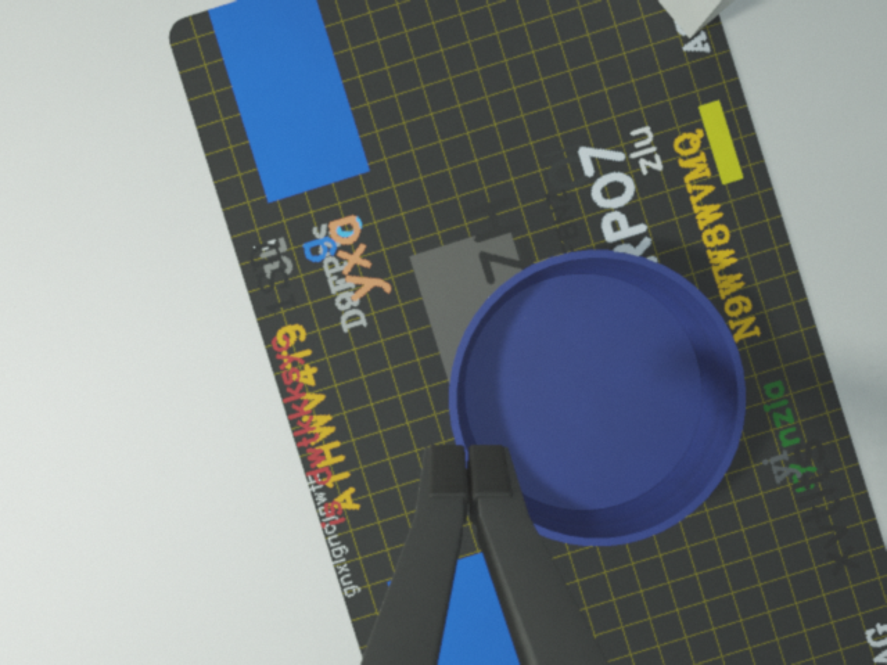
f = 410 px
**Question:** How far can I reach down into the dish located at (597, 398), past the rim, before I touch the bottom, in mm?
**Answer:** 19

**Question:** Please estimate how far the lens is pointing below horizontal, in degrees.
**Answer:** 90

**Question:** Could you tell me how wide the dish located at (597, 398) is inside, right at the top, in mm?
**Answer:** 124

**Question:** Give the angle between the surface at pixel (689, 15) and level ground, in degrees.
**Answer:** 90

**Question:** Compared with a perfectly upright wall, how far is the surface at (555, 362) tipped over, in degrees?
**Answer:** 90

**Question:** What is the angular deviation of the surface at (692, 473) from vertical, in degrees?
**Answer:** 14

